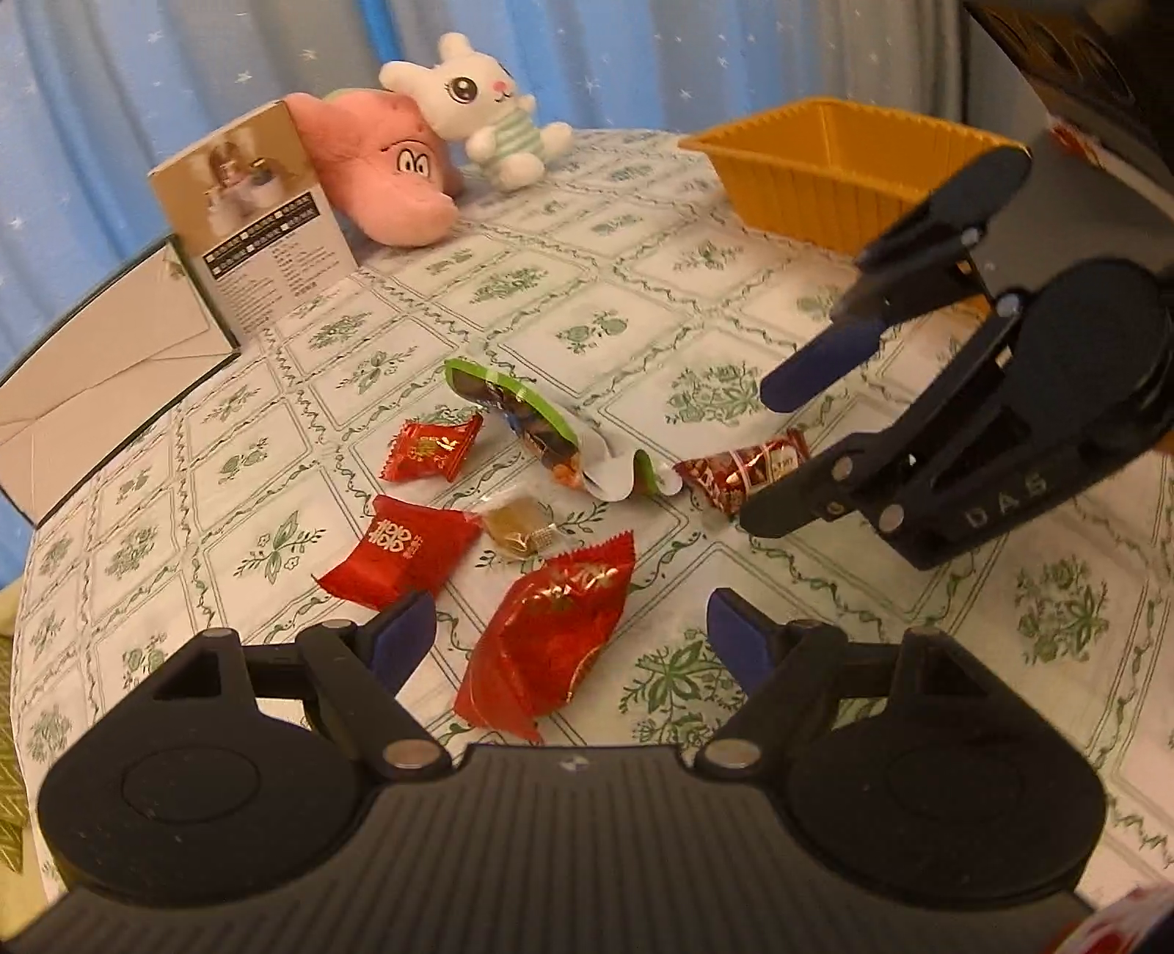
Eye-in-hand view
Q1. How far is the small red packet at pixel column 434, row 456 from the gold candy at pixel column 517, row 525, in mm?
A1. 56 millimetres

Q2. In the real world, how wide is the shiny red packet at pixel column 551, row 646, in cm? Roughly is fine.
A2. 3 centimetres

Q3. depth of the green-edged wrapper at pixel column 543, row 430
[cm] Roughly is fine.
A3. 21 centimetres

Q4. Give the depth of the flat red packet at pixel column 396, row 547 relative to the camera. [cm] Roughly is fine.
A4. 18 centimetres

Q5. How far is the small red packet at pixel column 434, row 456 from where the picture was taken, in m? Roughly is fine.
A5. 0.23 metres

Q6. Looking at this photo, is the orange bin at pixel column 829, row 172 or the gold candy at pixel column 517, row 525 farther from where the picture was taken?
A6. the orange bin

